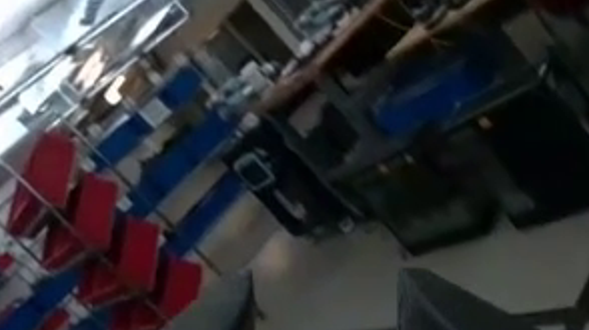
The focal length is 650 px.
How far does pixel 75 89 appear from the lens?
481.9cm

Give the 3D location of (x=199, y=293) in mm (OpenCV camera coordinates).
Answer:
(-561, 752, 3759)

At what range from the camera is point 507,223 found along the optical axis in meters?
2.706

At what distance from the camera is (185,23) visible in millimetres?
4811

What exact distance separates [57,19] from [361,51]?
2.524m

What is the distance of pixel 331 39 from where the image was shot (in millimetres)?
3643

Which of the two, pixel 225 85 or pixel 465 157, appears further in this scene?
pixel 225 85

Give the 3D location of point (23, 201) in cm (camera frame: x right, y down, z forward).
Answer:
(-149.2, 19.7, 347.0)

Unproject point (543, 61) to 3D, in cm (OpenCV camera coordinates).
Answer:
(84.9, -35.5, 227.5)

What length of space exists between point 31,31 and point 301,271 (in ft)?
9.165

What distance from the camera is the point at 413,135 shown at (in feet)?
9.119

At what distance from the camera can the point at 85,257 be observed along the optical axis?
11.741 ft

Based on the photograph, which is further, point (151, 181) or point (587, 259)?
point (151, 181)

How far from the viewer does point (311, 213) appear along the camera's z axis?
4155 mm

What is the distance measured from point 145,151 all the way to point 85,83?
92.1 cm

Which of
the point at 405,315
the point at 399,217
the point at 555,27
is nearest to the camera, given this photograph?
the point at 405,315

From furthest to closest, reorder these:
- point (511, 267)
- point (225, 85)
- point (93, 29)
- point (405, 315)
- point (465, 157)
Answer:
point (93, 29) > point (225, 85) > point (465, 157) > point (511, 267) > point (405, 315)

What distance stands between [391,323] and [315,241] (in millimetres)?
1600

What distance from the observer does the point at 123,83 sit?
4711 millimetres

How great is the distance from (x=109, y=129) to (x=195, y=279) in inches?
48.51

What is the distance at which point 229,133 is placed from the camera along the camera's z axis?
13.902ft

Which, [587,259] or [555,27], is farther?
[555,27]

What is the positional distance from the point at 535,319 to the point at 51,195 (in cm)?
250.5
